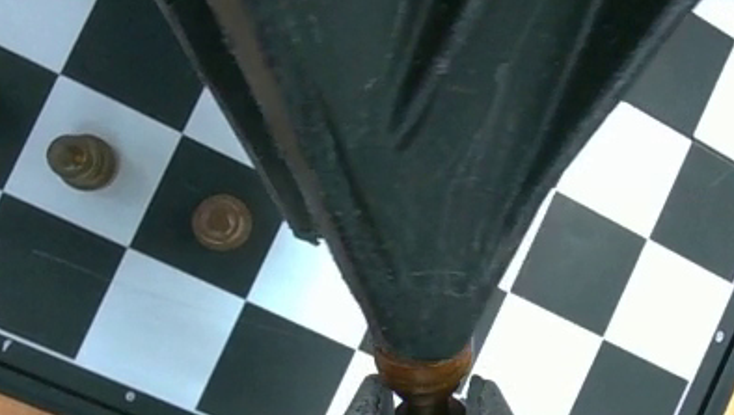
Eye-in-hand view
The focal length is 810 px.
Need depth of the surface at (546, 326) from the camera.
25cm
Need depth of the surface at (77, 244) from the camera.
23cm
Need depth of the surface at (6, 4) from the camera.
23cm
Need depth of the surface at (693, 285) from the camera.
26cm
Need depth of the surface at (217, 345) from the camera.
23cm
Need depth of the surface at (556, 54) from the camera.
9cm
